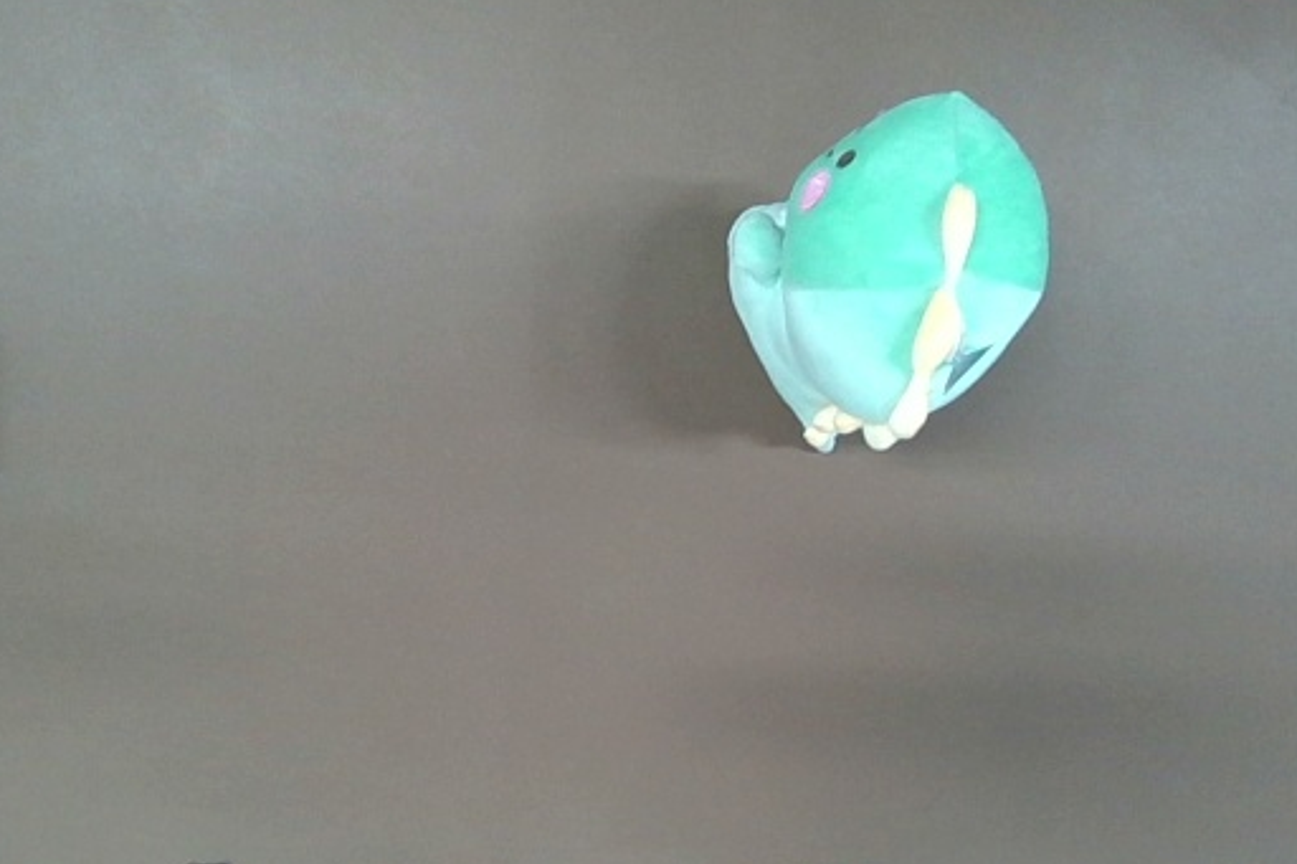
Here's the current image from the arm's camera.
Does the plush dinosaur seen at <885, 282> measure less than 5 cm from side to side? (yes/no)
no
